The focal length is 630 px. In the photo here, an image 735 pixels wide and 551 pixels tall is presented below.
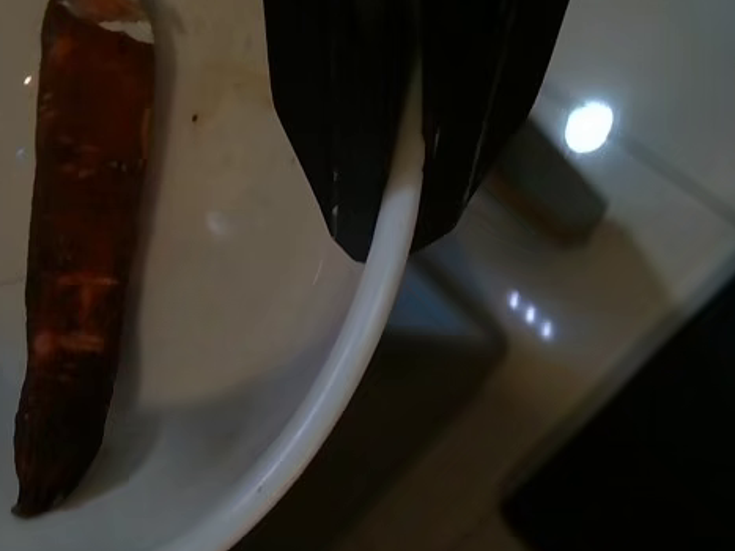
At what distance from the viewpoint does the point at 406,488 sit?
0.805m

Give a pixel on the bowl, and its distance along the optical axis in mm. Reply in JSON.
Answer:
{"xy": [221, 343], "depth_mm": 131}

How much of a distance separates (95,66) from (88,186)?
2.8cm

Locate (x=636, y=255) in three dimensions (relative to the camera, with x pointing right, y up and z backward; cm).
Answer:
(28.7, 2.0, -68.5)

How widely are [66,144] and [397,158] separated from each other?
0.327ft

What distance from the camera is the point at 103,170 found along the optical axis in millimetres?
142

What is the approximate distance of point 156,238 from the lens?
0.146 meters

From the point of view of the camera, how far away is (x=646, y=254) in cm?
68.0

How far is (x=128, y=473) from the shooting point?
0.415 ft

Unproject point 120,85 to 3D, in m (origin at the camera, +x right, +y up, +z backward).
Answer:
(-0.057, 0.044, -0.144)

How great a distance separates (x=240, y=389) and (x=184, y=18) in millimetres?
85

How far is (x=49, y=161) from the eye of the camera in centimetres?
14.6

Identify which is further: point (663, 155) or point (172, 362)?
point (663, 155)

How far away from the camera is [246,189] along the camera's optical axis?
13.4 cm

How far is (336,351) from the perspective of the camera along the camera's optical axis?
0.080 m

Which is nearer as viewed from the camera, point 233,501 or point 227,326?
point 233,501

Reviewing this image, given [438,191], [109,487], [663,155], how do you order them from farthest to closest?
[663,155]
[109,487]
[438,191]

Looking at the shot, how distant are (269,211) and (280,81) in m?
0.058
